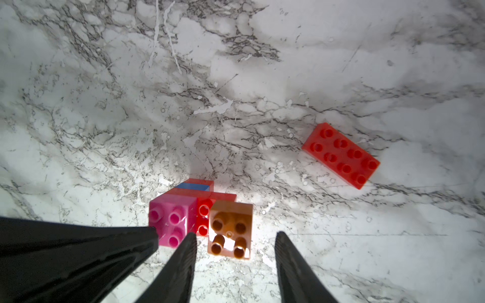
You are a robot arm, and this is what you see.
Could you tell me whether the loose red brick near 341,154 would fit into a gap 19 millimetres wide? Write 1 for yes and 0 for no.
0
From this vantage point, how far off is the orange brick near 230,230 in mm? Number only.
122
